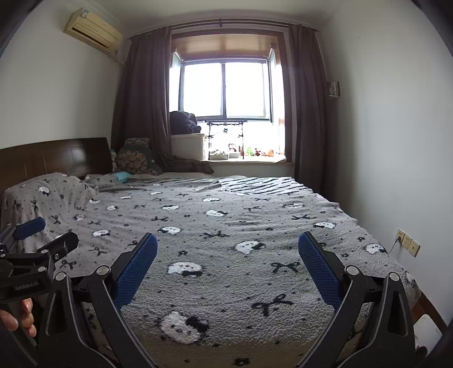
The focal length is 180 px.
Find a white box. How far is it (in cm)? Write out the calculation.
Location: (186, 146)
Endpoints: (171, 146), (203, 146)
Size in pixels = 203 − 171 = 32 px
True size ≈ 37.1 cm
Depth = focal length × true size ÷ size in pixels = 180 × 37.1 ÷ 32 = 208.7 cm
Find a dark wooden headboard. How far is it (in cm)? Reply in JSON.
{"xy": [78, 157], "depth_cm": 117.5}
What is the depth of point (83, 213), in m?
0.751
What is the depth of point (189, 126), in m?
1.934
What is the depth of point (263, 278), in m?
0.379
